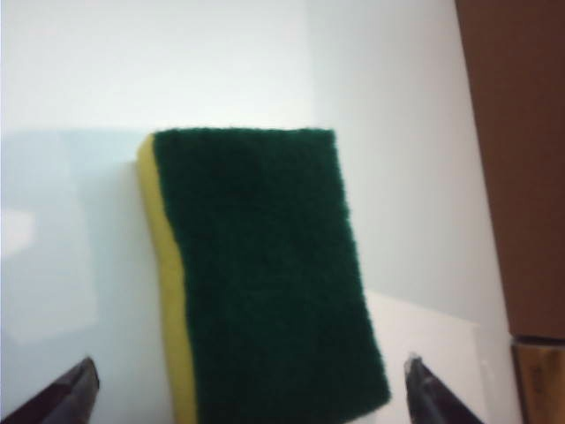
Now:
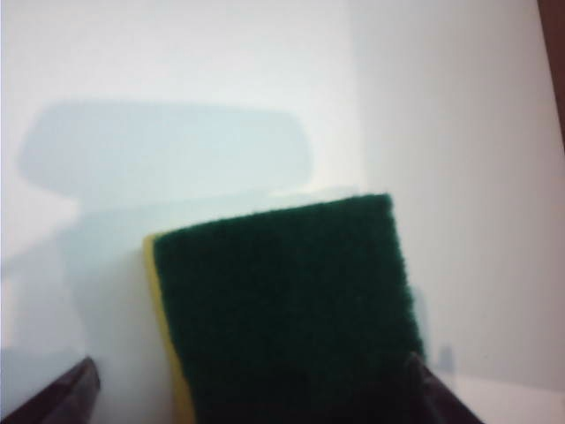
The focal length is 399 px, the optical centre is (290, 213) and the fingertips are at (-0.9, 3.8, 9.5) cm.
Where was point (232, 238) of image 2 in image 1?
[213, 142]
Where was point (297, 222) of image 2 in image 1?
[263, 139]
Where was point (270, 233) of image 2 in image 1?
[242, 144]
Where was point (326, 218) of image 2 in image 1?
[284, 141]
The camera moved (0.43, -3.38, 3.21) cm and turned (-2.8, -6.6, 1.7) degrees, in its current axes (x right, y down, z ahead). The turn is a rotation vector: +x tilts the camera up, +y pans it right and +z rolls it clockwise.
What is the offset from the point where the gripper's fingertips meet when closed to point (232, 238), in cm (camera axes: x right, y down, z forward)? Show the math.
Same point in image 1: (213, 142)
Lens distortion: small
Corrected for the turn = (213, 142) rotated by (2.8, 6.6, -1.7) degrees = (257, 125)
Disparity in y = 125 - 238 = -113 px
Pixels from centre = 125 - 213 = -88 px
Depth = (focal length * move down - pixels from centre * move ahead) / disparity = (399 * (-3.38) - (-88) * 3.21) / (-113) = (-1348.62 - (-282.48)) / (-113) = -1066.14 / (-113) = 9.4 cm
Right of the camera = (x - centre x) * depth / focal length = (232 - 290) * 9.4 / 399 = -1.4 cm
Down from the camera = (y - centre y) * depth / focal length = (238 - 213) * 9.4 / 399 = 0.6 cm
From the fingertips = (right, down, depth) - fingertips = (-1.4, 0.6, 9.4) - (-0.9, 3.8, 9.5) = (-0.5, -3.2, -0.1) cm
Between the fingers? no
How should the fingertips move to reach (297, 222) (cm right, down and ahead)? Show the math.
Same point in image 1: (263, 139)
Lens distortion: small
Corrected for the turn = (263, 139) rotated by (2.8, 6.6, -1.7) degrees = (306, 119)
Disparity in y = 119 - 222 = -103 px
Pixels from centre = 119 - 213 = -94 px
Depth = (focal length * move down - pixels from centre * move ahead) / disparity = (399 * (-3.38) - (-94) * 3.21) / (-103) = (-1348.62 - (-301.74)) / (-103) = -1046.88 / (-103) = 10.2 cm
Right of the camera = (x - centre x) * depth / focal length = (297 - 290) * 10.2 / 399 = 0.2 cm
Down from the camera = (y - centre y) * depth / focal length = (222 - 213) * 10.2 / 399 = 0.2 cm
From the fingertips = (right, down, depth) - fingertips = (0.2, 0.2, 10.2) - (-0.9, 3.8, 9.5) = (1.1, -3.6, 0.7) cm
Between the fingers? no
